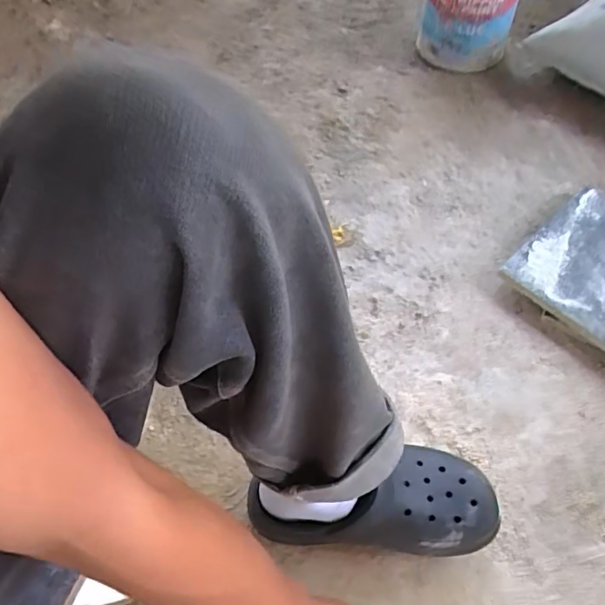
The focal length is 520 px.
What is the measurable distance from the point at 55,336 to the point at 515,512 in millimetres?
572

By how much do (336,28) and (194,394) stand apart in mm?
1066

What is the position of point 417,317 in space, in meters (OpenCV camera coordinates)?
(0.167, 0.022, 0.750)

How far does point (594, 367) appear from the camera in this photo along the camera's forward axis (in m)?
0.71

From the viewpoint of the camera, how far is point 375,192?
2.870ft

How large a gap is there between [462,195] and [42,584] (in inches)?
30.52

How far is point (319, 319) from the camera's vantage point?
0.30 m

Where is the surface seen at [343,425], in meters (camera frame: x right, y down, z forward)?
(0.030, 0.089, 0.373)

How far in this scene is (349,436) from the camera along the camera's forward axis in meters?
0.38

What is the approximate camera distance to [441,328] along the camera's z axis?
743mm

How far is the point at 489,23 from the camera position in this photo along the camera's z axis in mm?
1013

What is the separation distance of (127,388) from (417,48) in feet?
3.58

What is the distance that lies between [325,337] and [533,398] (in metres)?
0.48

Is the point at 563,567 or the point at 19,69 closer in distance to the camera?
the point at 563,567

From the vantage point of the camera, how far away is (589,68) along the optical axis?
0.96 m

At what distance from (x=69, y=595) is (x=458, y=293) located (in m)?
0.60

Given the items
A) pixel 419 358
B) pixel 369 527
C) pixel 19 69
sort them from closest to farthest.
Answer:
pixel 369 527 → pixel 419 358 → pixel 19 69

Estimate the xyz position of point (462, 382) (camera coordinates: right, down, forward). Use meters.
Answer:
(0.216, 0.108, 0.691)

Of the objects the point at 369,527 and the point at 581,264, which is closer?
the point at 369,527

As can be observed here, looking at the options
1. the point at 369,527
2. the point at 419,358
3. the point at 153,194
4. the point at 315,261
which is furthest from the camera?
the point at 419,358

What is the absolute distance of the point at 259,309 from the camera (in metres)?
0.26

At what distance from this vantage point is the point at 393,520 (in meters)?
0.53

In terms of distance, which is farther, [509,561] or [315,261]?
[509,561]
